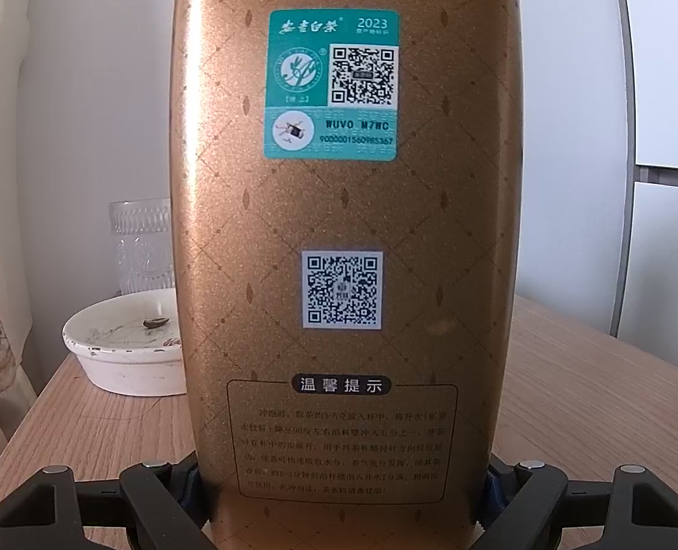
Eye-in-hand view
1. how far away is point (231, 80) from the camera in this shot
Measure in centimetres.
8 cm
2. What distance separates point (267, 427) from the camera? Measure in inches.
4 in
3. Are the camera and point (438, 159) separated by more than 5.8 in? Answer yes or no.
No
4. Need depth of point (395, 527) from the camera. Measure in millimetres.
93 mm
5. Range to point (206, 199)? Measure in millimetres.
83 mm
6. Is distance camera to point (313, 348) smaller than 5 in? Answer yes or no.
Yes
